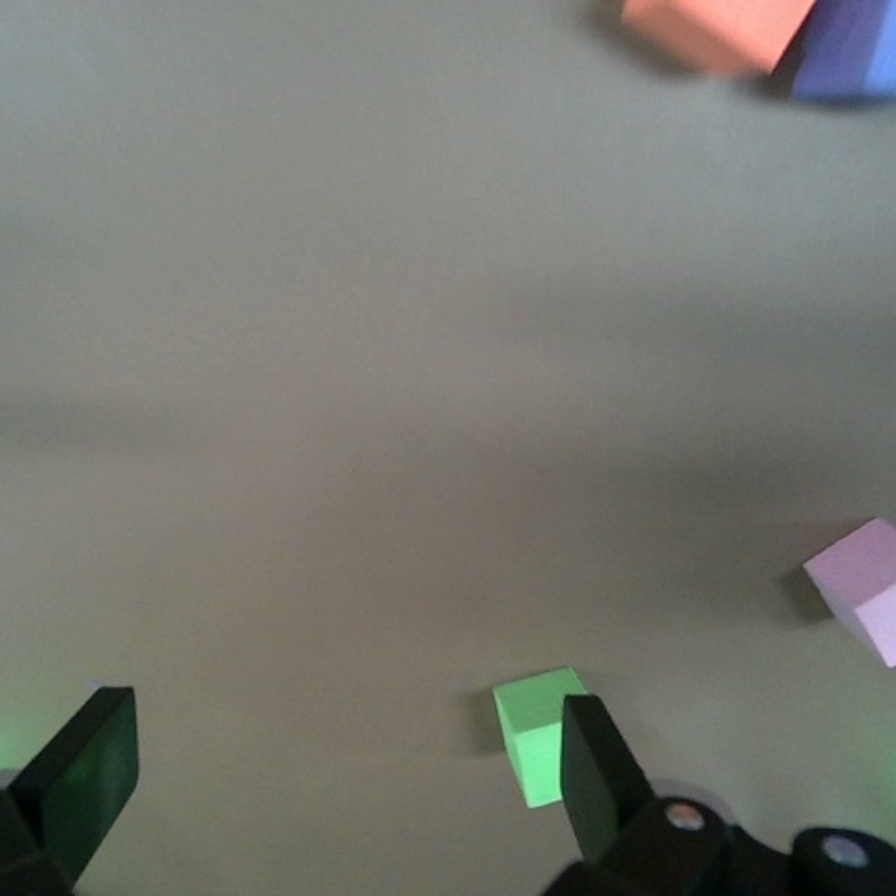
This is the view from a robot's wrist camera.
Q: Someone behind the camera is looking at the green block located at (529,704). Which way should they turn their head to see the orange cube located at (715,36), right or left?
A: right
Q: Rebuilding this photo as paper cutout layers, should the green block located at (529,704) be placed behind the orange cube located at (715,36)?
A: yes
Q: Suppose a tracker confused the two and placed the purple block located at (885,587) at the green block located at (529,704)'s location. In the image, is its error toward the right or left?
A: left
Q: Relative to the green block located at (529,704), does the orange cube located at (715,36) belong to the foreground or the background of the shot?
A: the foreground
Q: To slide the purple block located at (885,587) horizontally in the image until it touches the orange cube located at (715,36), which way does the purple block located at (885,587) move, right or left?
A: left
